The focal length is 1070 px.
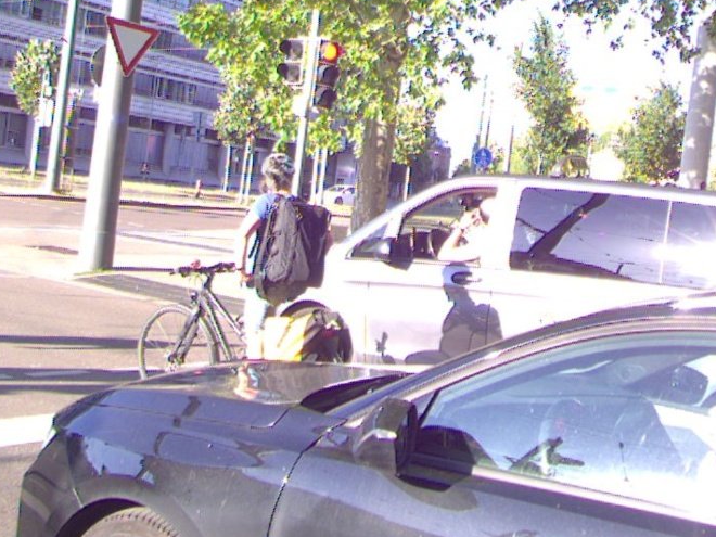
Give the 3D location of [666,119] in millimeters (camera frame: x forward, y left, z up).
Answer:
(45108, -13395, 6189)

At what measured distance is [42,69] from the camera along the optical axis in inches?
1927

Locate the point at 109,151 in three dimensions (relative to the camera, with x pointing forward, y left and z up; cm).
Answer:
(7673, 1733, 801)

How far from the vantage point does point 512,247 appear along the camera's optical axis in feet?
24.2

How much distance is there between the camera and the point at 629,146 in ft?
149

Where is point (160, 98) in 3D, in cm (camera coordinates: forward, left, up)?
(7894, 1427, 1202)

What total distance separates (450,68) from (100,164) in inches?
2469

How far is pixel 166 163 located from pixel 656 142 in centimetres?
4531

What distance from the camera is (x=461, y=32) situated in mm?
15929

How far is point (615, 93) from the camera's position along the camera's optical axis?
1894 inches

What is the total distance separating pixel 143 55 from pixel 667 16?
890 cm

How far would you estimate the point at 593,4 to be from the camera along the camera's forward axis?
17.7 metres

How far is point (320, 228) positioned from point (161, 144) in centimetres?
7632

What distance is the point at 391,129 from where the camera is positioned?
699 inches

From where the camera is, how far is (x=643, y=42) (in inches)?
722

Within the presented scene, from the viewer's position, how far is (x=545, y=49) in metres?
37.7
